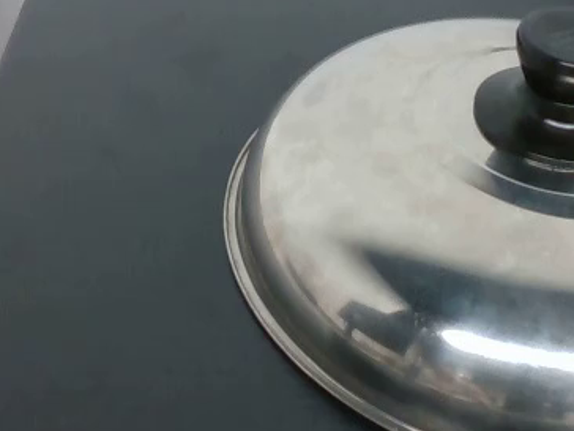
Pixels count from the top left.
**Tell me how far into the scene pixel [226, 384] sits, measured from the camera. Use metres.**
~0.295 metres

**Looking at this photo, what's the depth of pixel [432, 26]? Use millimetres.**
~392 millimetres

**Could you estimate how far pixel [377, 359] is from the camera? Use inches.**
~11.2 inches

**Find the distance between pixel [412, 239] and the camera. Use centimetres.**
~28.7 centimetres

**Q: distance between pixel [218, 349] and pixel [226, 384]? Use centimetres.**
~1.4 centimetres

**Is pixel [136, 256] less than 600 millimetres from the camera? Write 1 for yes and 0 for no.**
1

